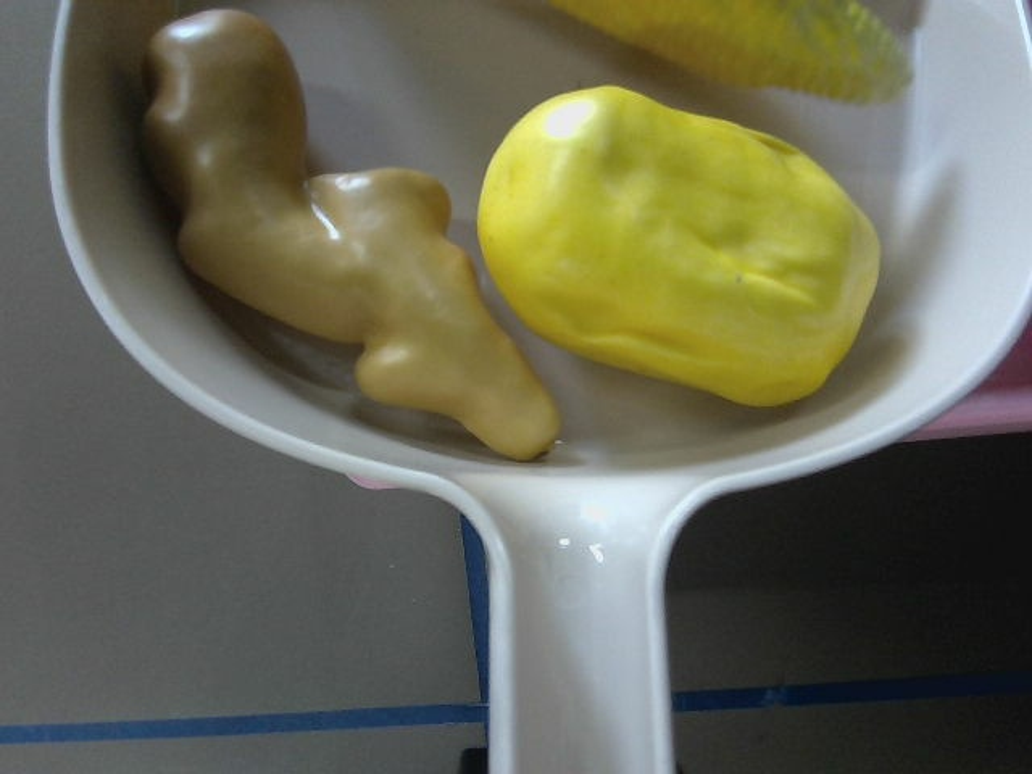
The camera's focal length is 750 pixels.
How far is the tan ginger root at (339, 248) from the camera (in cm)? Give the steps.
Physical size ~ 12.4 cm
Endpoints: (152, 76), (552, 443)
Size in pixels = sqrt((552 - 152)**2 + (443 - 76)**2) = 543 px
Depth = focal length * physical size / size in pixels = 750 * 12.4 / 543 = 17.1 cm
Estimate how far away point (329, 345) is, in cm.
18.9
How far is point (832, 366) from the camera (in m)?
0.169
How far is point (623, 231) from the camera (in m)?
0.151
